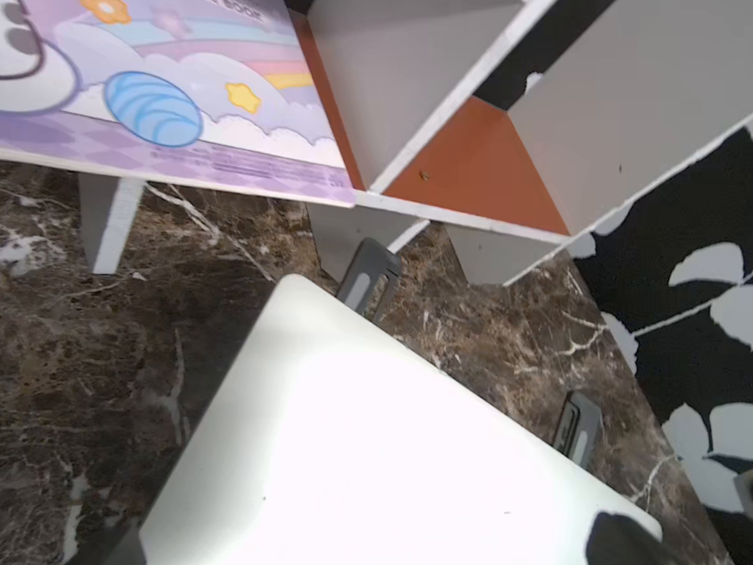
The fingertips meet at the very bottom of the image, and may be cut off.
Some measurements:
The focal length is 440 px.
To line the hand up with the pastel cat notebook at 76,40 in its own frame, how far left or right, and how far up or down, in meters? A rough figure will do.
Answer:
The alignment correction needed for the pastel cat notebook at 76,40 in gripper coordinates is 0.11 meters to the left and 0.09 meters up.
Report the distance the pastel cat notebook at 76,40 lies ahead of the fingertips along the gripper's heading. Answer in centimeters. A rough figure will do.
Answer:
The gripper's remaining advance to be level with the pastel cat notebook at 76,40 is 15 centimeters.
